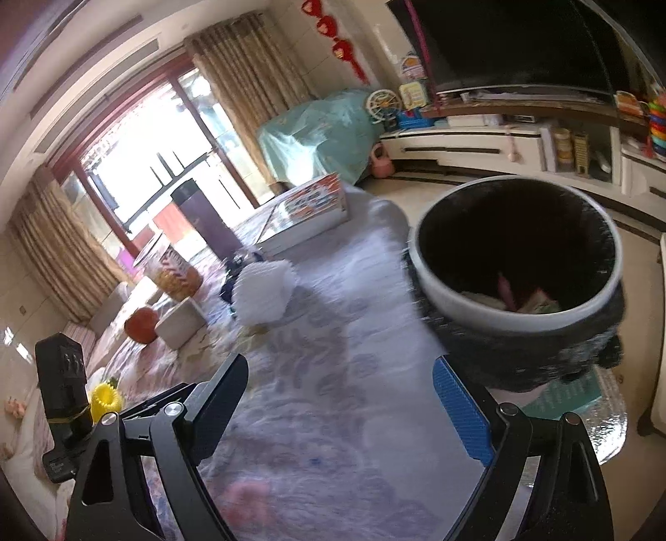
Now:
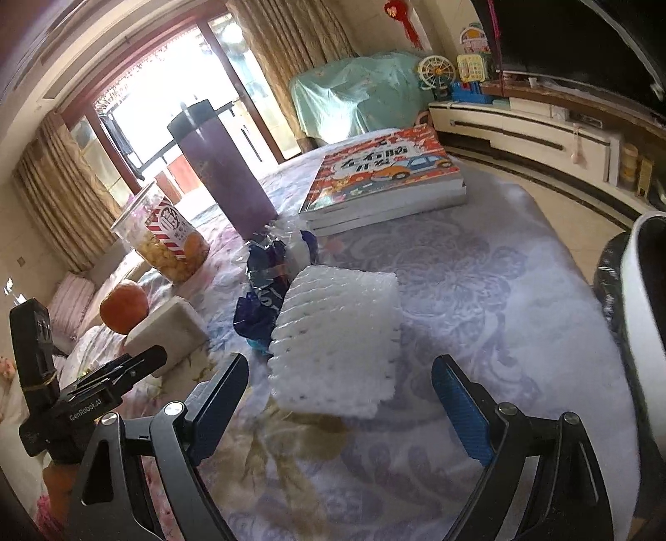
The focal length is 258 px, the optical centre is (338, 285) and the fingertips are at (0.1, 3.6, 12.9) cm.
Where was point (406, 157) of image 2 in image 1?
[317, 199]
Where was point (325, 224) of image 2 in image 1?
[270, 249]
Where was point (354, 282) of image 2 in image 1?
[267, 266]
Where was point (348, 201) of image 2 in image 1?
[279, 233]
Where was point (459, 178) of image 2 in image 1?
[338, 207]
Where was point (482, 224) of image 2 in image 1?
[350, 231]
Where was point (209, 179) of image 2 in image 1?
[201, 230]
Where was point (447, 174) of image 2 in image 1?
[332, 207]
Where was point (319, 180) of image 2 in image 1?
[268, 223]
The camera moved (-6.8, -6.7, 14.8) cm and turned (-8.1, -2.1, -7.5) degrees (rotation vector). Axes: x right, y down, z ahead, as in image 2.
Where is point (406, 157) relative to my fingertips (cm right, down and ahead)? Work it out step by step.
Match in image 1: (317, 199)
Lens distortion: too large to triangulate
Depth ~ 23.7 cm
Right of the camera ~ 7.1 cm
Down from the camera ~ -13.3 cm
From the fingertips = (right, down, depth) - fingertips = (7.1, -13.3, 23.7) - (0.1, 3.6, 12.9) = (7.0, -16.9, 10.8) cm
Between the fingers? no
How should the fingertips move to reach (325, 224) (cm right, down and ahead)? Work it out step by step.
Match in image 1: (270, 249)
Lens distortion: too large to triangulate
Depth ~ 23.0 cm
Right of the camera = (x - centre x) * depth / focal length = (325 - 338) * 23.0 / 258 = -1.2 cm
Down from the camera = (y - centre y) * depth / focal length = (224 - 285) * 23.0 / 258 = -5.4 cm
From the fingertips = (right, down, depth) - fingertips = (-1.2, -5.4, 23.0) - (0.1, 3.6, 12.9) = (-1.3, -9.0, 10.1) cm
Between the fingers? no
